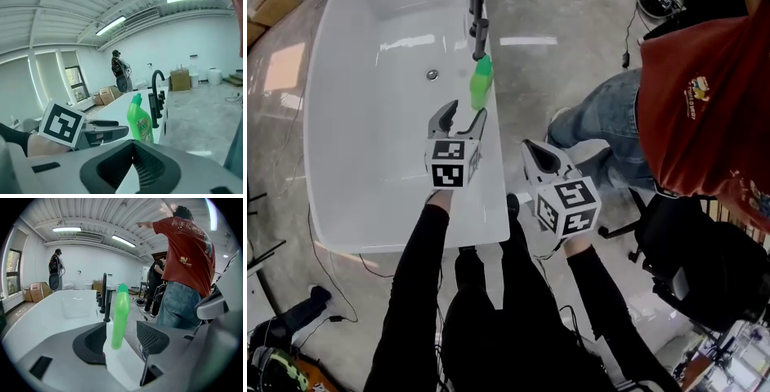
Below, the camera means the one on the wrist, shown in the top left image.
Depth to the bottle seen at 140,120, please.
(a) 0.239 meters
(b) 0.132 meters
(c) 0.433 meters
(a)
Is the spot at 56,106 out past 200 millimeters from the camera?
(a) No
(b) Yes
(a)
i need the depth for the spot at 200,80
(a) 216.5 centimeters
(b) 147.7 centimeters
(a)
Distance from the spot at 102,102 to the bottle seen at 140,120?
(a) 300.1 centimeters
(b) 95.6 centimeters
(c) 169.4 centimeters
(a)
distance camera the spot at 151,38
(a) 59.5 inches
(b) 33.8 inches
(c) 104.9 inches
(c)
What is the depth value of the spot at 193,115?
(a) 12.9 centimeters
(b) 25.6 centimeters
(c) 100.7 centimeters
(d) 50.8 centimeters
(c)
